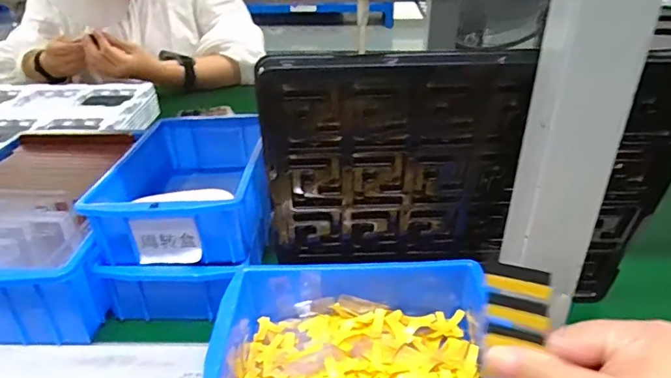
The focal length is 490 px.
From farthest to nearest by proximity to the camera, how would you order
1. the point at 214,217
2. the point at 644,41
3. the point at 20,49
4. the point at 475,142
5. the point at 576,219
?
the point at 20,49 → the point at 214,217 → the point at 475,142 → the point at 576,219 → the point at 644,41

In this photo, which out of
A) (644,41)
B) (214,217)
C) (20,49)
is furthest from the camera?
(20,49)

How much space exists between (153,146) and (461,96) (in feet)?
1.093

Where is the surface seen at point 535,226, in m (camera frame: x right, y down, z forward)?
(0.123, 0.023, 0.301)

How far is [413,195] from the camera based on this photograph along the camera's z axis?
0.369m

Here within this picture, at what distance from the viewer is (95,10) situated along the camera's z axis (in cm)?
111.0

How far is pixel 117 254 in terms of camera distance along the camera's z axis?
406mm

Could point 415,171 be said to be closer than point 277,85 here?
No

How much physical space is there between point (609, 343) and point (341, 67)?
201 mm

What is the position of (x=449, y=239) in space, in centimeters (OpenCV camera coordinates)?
(9.3, 4.1, 39.7)

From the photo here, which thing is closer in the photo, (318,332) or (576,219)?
(576,219)

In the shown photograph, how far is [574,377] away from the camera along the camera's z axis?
8.31 inches

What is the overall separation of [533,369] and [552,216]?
108mm

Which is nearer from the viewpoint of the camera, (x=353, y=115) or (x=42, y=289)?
(x=353, y=115)

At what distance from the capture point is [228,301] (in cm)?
36.3

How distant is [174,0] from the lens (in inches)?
41.19

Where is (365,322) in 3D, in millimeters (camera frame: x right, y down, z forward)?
(25, 108, 396)

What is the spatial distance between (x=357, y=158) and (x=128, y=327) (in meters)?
0.262

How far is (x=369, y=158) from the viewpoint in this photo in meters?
0.345

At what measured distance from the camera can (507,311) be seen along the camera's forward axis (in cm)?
23.9

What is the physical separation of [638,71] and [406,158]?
14.7 cm

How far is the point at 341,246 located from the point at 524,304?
191mm

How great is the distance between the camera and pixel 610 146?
0.893ft
